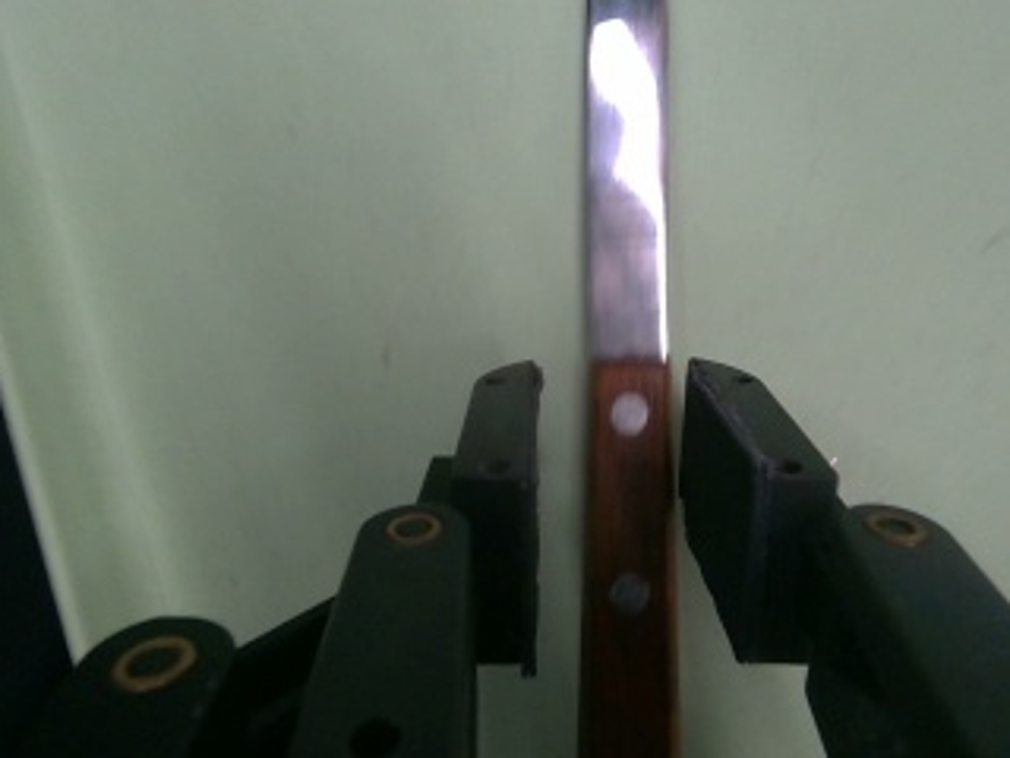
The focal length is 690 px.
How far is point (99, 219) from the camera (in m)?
0.134
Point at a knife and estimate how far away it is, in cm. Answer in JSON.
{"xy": [626, 238], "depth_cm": 12.3}
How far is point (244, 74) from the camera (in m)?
0.136
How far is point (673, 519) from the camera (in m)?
0.096
